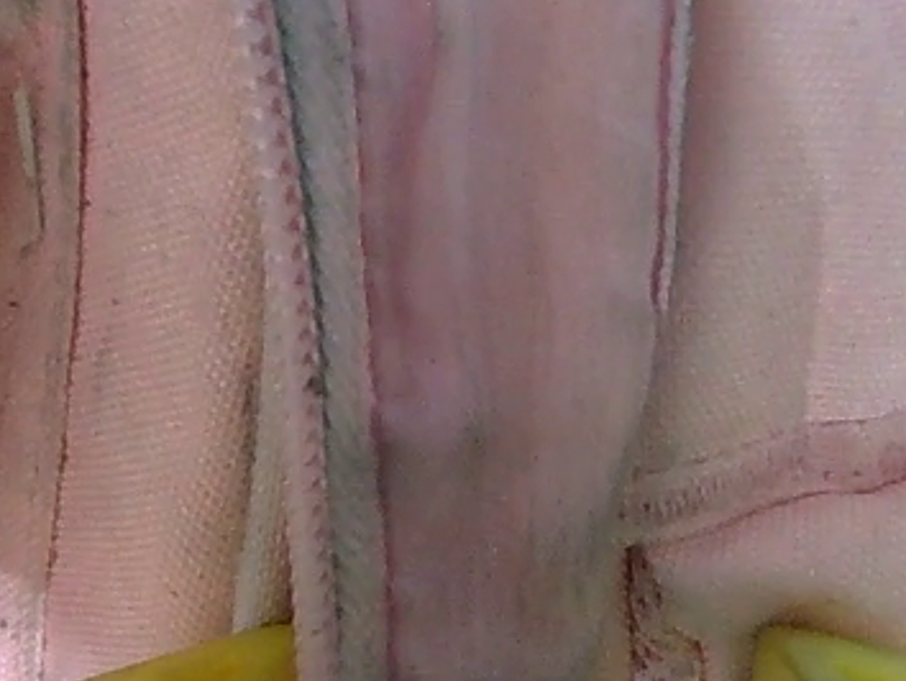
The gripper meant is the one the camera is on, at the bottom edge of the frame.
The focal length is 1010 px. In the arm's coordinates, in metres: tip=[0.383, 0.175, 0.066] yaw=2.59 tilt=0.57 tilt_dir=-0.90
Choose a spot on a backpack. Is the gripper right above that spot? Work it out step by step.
Backpack: at (359, 172)
Spot straight below the gripper: (536, 673)
Error right in the image ~ -0.007 m
Error up in the image ~ 0.047 m
Image right, in the arm's axes = (cos(yaw), sin(yaw)) = (cos(2.59), sin(2.59)) = (-0.852, 0.524)
Image up, in the arm's axes = (-sin(yaw), cos(yaw)) = (-0.524, -0.852)
Move = error right * image right + error up * image up = -0.007 * (-0.852, 0.524) + 0.047 * (-0.524, -0.852) = (-0.019, -0.044) m
Goal = tip + move = (0.383, 0.175) + (-0.019, -0.044) = (0.364, 0.131) m
Length of the move = sqrt((-0.019)**2 + (-0.044)**2) = 0.048 m
Lined up (within 0.02 m)? 0.048 >= 0.02, so no
